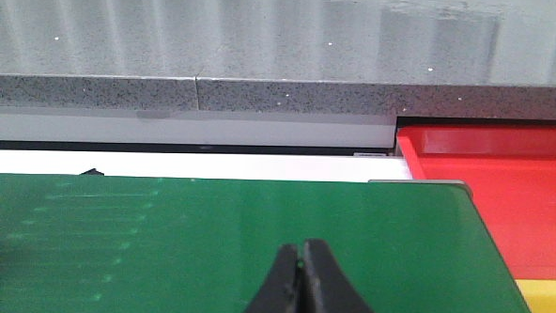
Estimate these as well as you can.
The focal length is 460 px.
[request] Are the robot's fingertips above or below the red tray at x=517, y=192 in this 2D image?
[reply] below
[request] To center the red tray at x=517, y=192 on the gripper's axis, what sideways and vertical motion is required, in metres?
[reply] right by 0.220, then down by 0.136
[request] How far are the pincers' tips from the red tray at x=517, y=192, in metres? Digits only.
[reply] 0.425
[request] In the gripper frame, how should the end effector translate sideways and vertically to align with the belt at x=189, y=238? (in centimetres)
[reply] left by 7.4, then down by 8.6
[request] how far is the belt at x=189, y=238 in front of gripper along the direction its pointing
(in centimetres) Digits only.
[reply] 16.1
